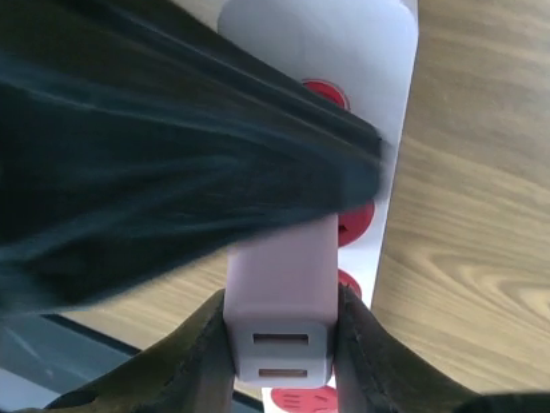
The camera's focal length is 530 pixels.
(1) What depth would a depth sensor at the camera report for pixel x=433, y=384?
Options: 77 mm | 109 mm | 153 mm
Solution: 77 mm
(2) What's the camera's distance to pixel x=411, y=241?
Options: 1900 mm | 917 mm | 443 mm | 214 mm
Solution: 214 mm
(3) Is distance camera to pixel x=243, y=149 smaller than 80 mm?
Options: Yes | No
Solution: No
(4) Figure out whether pixel x=442, y=337 or pixel x=84, y=181 is nearer the camera.
Options: pixel x=84, y=181 | pixel x=442, y=337
Solution: pixel x=84, y=181
